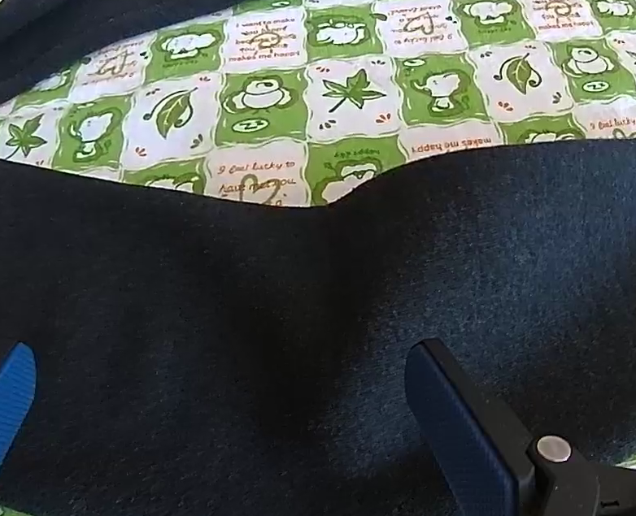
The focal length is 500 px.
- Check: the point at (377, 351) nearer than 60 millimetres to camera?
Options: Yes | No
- No
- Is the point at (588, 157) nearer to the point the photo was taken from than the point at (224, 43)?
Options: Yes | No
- Yes
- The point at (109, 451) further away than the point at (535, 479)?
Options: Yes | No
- Yes
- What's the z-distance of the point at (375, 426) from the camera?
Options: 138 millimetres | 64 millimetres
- 138 millimetres
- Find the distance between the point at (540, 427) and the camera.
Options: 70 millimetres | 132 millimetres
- 132 millimetres
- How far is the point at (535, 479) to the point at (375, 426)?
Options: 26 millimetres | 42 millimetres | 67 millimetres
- 67 millimetres
